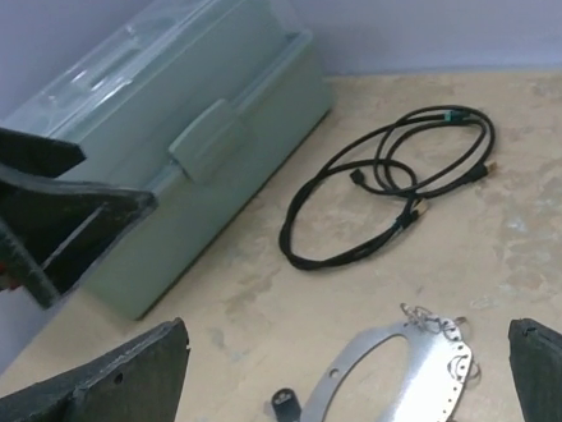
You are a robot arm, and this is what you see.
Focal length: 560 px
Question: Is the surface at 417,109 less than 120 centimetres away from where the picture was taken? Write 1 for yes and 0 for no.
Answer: 1

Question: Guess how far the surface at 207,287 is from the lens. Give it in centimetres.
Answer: 64.8 centimetres.

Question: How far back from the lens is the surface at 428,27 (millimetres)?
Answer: 738 millimetres.

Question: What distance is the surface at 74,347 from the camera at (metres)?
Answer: 0.693 metres.

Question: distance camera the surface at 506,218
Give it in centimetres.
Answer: 50.2 centimetres.

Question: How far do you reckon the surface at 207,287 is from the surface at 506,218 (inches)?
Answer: 13.3 inches.

